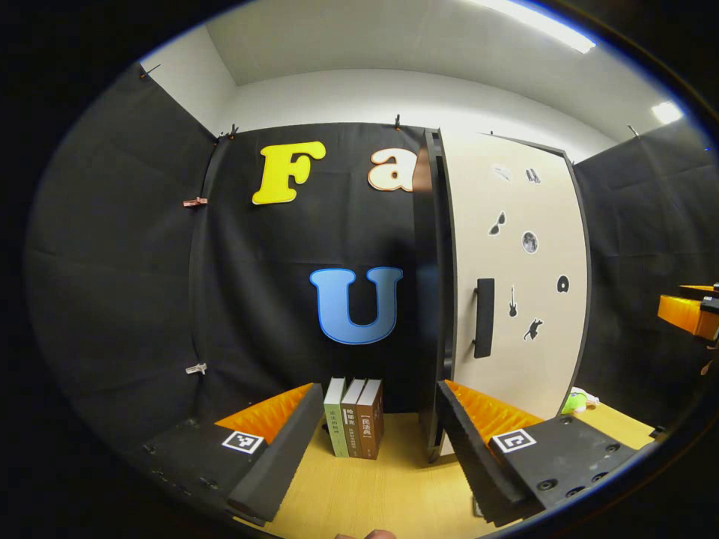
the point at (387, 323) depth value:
82.3 cm
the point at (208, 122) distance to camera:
84.6 cm
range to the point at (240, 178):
82.4 cm
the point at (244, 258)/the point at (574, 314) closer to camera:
the point at (574, 314)
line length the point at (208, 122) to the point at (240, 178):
57.9 cm
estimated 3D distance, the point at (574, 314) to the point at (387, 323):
60.3 cm
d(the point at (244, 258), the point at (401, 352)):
68.6 cm
